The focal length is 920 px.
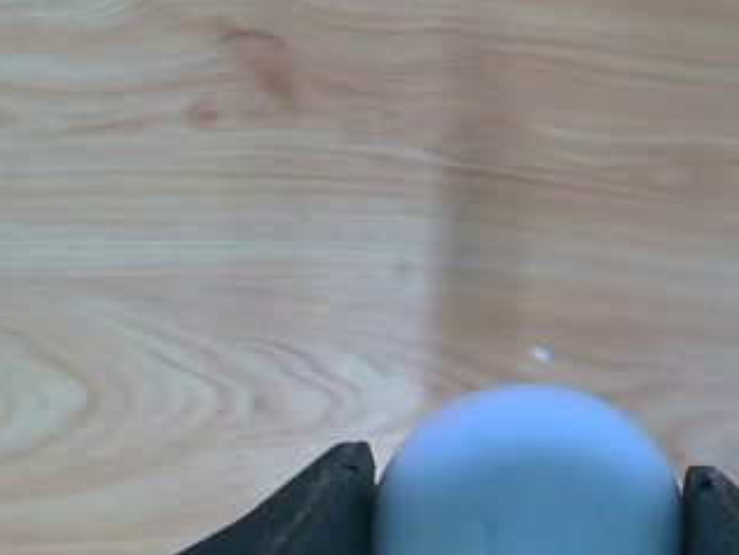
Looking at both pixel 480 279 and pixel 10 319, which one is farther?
pixel 10 319

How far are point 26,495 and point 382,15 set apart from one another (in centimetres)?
15.7

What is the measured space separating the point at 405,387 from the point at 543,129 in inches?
2.93

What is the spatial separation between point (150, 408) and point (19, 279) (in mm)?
46

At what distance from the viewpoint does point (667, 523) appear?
0.13 metres

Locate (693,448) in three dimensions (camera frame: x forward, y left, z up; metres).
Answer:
(0.228, -0.085, -0.045)

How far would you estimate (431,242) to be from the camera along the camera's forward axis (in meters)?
0.23

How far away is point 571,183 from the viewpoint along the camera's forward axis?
227 mm

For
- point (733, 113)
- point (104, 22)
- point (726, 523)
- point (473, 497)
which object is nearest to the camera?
point (726, 523)

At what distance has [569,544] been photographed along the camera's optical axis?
0.13m

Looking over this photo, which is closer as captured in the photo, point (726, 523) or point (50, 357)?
point (726, 523)

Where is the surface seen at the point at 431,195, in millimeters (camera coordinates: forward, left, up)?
(233, -16, 20)

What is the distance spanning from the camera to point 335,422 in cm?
24.3

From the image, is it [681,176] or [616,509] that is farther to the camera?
[681,176]

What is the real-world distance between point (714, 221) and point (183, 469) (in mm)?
153

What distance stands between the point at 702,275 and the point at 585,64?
6.0cm

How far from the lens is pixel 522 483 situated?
0.13m

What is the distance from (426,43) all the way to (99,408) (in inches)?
5.00

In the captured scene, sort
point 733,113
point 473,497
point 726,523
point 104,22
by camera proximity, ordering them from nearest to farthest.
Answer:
point 726,523 < point 473,497 < point 733,113 < point 104,22

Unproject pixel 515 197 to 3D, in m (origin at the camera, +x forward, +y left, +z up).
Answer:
(0.229, -0.037, 0.020)

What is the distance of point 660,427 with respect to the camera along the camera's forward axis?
22.9 cm

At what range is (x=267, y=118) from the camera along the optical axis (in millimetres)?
238

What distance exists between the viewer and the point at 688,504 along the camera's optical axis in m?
0.13
